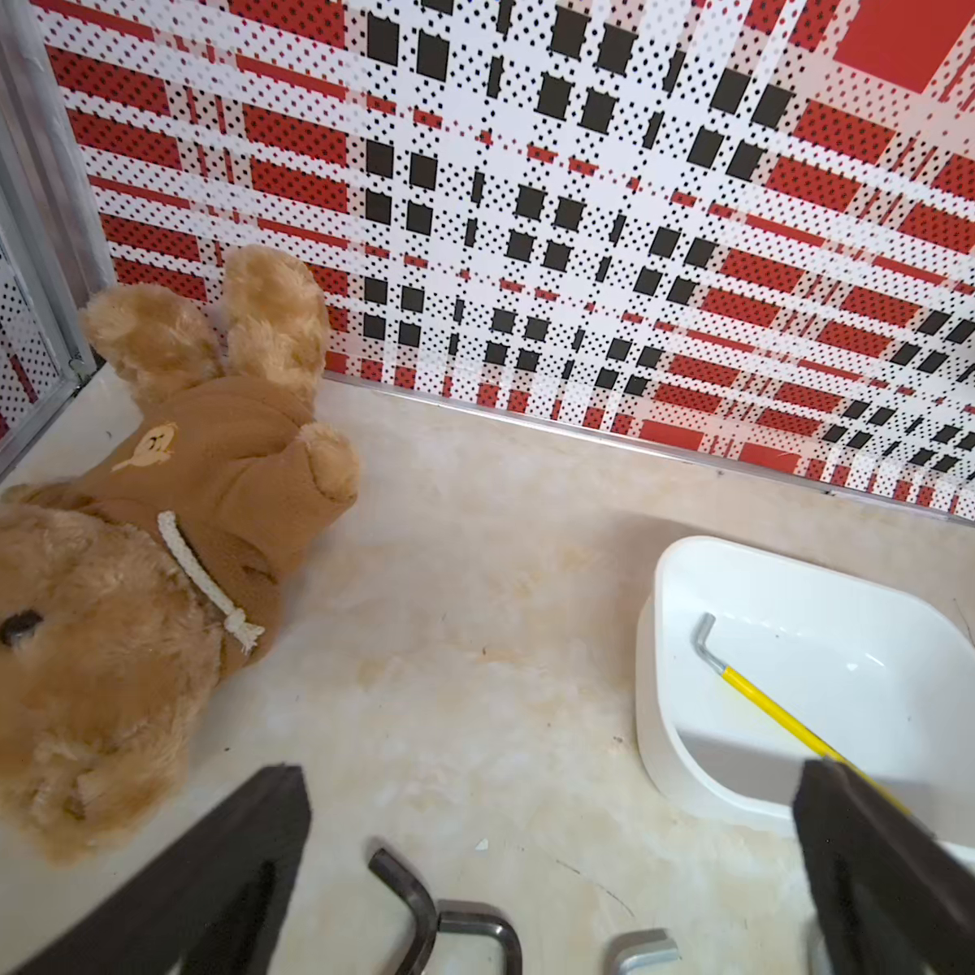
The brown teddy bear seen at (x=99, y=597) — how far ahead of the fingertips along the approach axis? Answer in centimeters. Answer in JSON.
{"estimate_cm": 12.1}

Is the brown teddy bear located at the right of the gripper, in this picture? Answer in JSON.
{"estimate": false}

